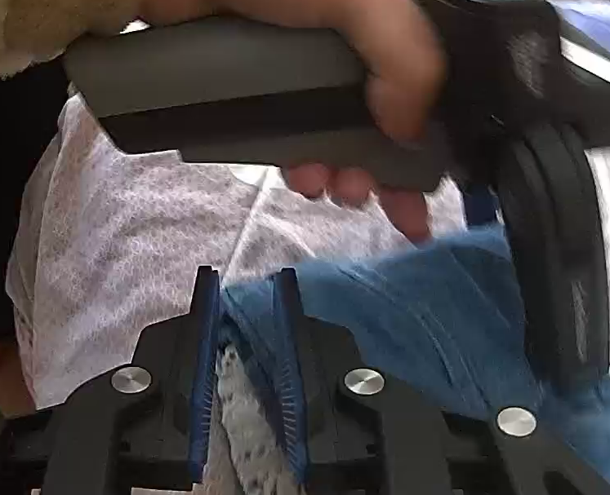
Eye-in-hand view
Along the camera's viewing axis, the pants located at (413, 324) is 0.173 m out.
The camera is separated from the spot at (363, 318) by 0.174 m.
The range from the camera to the spot at (164, 280) is 0.201 m.
